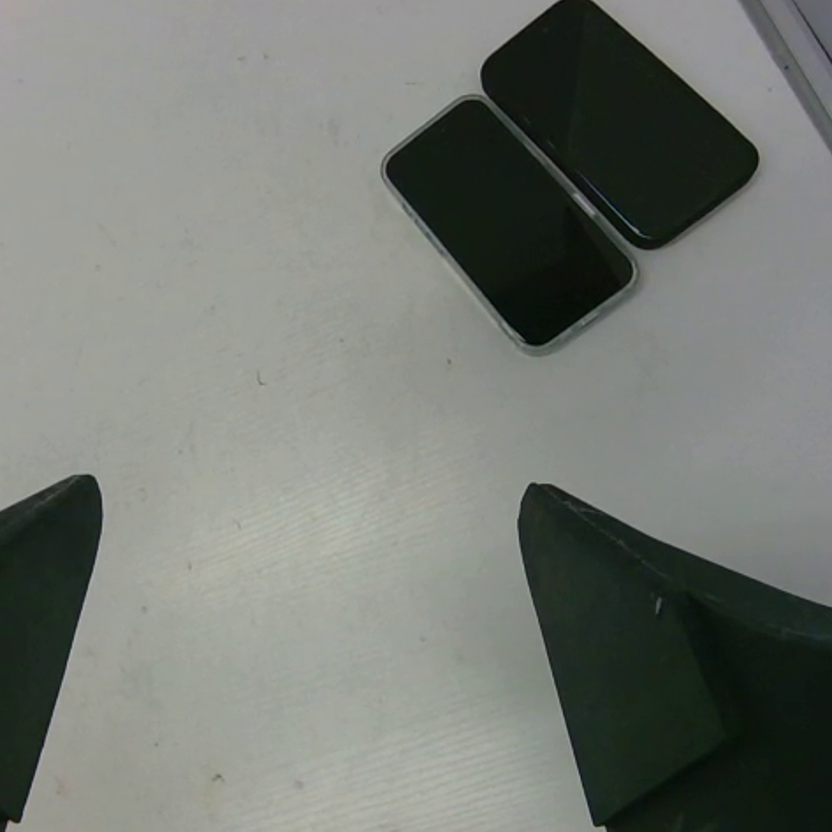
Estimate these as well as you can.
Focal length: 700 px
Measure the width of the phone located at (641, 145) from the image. Looks like 7.8 centimeters.
